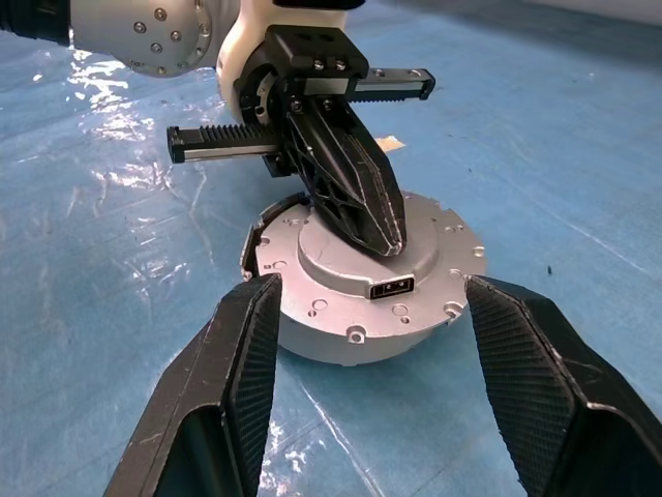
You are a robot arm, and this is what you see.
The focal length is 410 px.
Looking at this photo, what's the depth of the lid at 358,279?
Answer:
0.147 meters or so.
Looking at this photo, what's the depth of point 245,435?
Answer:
0.066 meters or so.
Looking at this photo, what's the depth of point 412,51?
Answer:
0.491 meters or so.
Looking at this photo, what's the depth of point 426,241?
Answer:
0.162 meters or so.
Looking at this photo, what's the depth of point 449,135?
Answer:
0.335 meters or so.
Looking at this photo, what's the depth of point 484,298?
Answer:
0.092 meters or so.
